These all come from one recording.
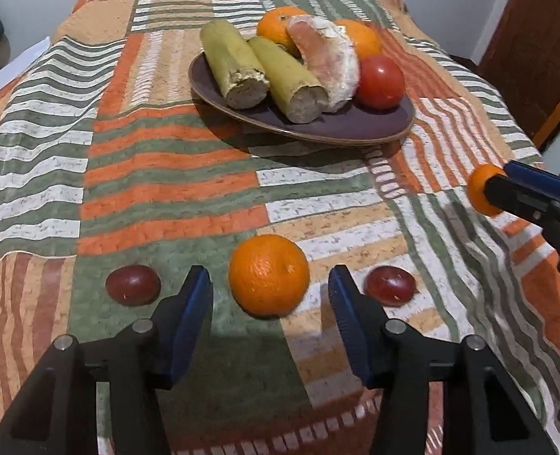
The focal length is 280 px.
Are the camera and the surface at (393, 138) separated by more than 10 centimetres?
Yes.
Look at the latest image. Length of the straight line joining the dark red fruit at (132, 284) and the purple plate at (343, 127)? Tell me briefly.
About 17 centimetres.
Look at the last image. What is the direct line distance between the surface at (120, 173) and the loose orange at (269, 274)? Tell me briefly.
Estimated: 12 centimetres.
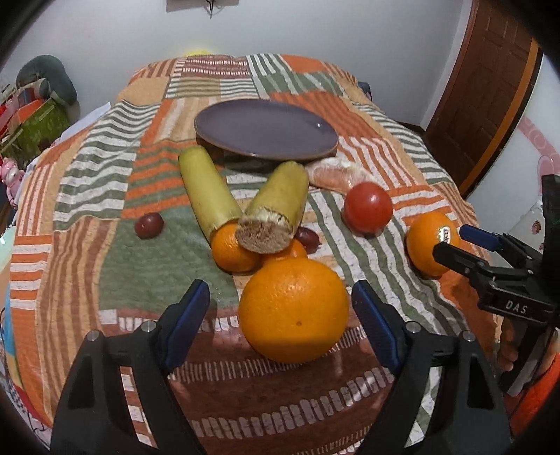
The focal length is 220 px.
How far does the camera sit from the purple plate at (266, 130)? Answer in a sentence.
That's 28 centimetres.
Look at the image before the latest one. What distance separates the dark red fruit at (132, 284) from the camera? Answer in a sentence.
It's roughly 12 centimetres from the lens.
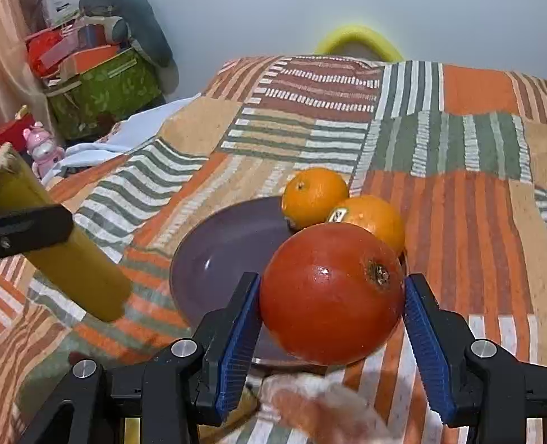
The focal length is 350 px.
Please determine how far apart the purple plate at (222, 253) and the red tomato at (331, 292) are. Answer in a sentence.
That's roughly 22 centimetres.
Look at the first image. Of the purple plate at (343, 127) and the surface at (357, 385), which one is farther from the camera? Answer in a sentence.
It would be the purple plate at (343, 127).
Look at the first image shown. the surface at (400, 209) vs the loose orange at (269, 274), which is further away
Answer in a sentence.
That's the surface at (400, 209).
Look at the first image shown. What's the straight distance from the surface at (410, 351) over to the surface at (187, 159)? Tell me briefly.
Around 16 centimetres, point to point.
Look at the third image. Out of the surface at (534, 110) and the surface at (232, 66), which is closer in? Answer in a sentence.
That would be the surface at (534, 110).
